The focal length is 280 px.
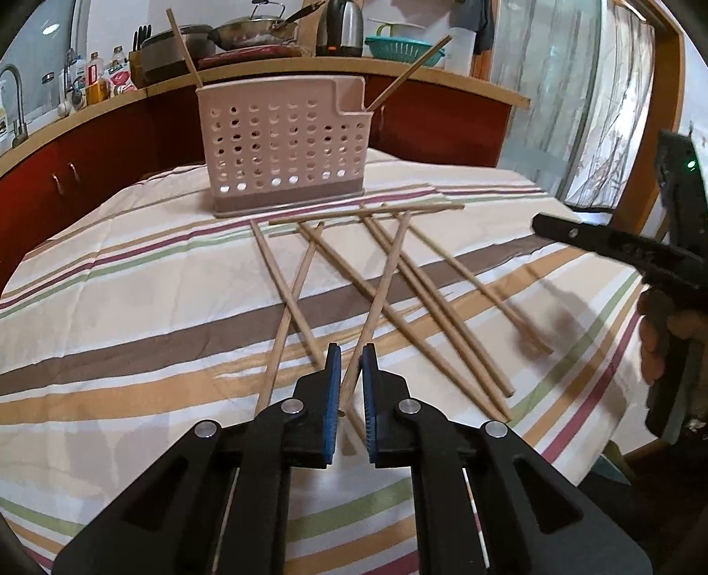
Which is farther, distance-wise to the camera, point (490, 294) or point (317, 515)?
point (490, 294)

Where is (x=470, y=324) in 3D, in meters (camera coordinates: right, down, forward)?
(0.089, 0.028, 0.199)

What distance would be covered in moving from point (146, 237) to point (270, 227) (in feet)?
0.49

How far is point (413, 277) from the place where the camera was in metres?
0.23

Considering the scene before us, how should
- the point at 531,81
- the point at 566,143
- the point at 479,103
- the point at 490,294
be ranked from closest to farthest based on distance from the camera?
the point at 490,294 < the point at 479,103 < the point at 531,81 < the point at 566,143

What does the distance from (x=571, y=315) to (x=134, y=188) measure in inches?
26.57

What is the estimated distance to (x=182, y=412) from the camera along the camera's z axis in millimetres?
131

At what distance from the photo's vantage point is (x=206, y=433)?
0.06m

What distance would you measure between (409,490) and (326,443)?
0.09 metres

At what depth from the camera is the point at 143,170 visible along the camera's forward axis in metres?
0.66

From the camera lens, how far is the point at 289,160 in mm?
262

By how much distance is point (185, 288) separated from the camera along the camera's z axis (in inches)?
7.86

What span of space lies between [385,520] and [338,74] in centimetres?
76.4

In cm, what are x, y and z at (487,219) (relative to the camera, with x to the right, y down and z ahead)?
(17.1, -8.6, 32.1)

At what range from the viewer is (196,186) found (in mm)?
353

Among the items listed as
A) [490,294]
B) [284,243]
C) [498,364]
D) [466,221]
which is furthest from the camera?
[466,221]

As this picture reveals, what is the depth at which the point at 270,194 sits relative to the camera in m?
0.28

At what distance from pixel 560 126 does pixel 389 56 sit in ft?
3.65

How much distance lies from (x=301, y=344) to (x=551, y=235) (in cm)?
19.4

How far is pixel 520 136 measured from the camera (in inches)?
46.29

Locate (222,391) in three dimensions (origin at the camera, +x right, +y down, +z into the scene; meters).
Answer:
(-0.078, 0.063, 0.145)

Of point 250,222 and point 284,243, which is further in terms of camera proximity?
point 250,222
